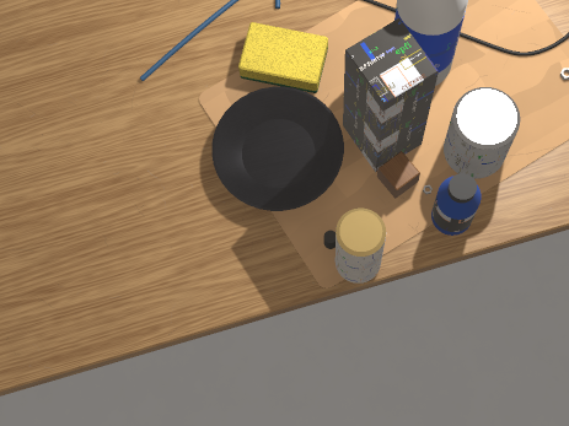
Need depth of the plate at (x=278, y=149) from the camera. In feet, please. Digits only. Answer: 4.3
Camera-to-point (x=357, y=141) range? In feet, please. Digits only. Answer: 4.3
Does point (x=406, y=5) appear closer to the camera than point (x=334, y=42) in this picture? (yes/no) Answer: Yes.
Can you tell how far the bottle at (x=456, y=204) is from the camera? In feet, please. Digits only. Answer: 3.9
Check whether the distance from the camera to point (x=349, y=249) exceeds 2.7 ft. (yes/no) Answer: Yes.
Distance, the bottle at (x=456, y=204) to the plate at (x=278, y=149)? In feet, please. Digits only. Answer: 0.8
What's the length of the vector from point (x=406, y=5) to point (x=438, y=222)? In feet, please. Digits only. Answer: 0.8
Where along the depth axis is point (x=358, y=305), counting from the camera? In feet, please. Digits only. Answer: 6.6
